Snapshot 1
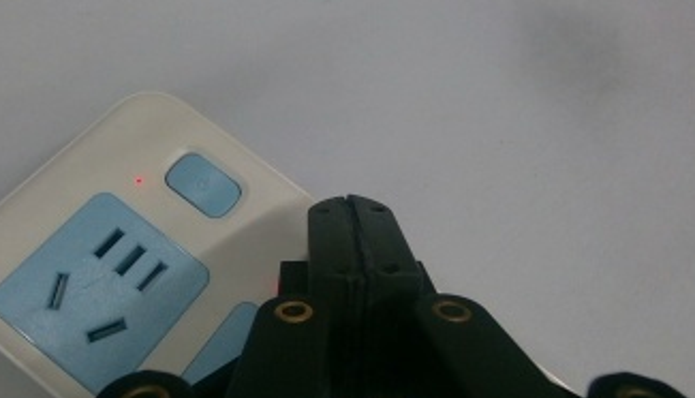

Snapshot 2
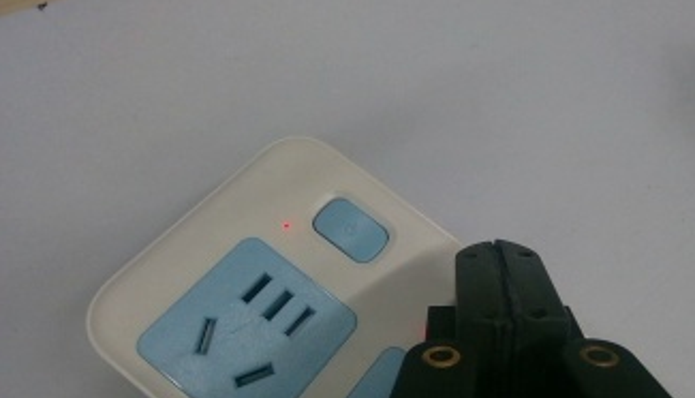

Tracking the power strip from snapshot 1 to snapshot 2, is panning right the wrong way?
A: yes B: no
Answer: B: no
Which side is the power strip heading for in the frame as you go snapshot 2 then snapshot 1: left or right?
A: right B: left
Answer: B: left
